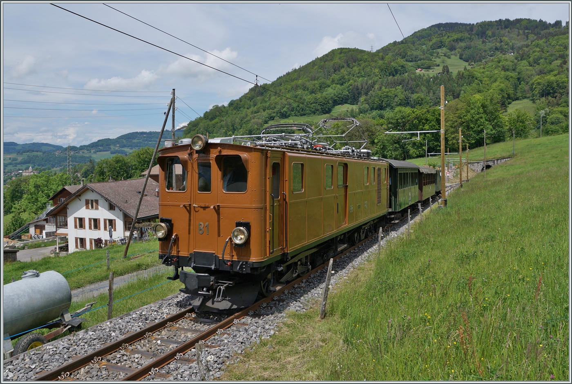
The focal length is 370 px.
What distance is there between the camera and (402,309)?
19.2ft

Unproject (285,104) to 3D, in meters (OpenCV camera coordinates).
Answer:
(-0.02, -10.16, 42.81)

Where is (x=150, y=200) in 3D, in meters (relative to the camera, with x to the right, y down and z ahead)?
(-15.39, 1.00, 41.75)

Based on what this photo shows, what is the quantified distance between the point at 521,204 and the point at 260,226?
40.7 feet

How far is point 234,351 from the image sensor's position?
581 cm

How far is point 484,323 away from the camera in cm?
470

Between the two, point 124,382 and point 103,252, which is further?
point 103,252

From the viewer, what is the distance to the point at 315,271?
33.9ft

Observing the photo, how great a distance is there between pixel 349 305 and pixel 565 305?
3439 millimetres

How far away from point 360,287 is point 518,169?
143 ft

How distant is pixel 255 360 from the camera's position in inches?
220

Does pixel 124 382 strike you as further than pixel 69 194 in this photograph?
No

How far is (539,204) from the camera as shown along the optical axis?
13648 mm

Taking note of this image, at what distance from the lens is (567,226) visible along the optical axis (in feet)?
30.4

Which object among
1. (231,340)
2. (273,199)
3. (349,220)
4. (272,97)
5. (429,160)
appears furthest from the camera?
(429,160)

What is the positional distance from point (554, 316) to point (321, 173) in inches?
234

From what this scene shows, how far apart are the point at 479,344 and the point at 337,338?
227 cm

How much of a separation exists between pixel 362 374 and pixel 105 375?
3.61m

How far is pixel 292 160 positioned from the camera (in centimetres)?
817

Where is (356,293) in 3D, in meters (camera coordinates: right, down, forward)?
(1.47, 2.14, 7.71)

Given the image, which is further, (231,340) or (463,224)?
(463,224)

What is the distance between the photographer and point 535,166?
4338cm

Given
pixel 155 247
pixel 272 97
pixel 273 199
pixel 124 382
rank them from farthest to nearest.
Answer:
1. pixel 272 97
2. pixel 155 247
3. pixel 273 199
4. pixel 124 382
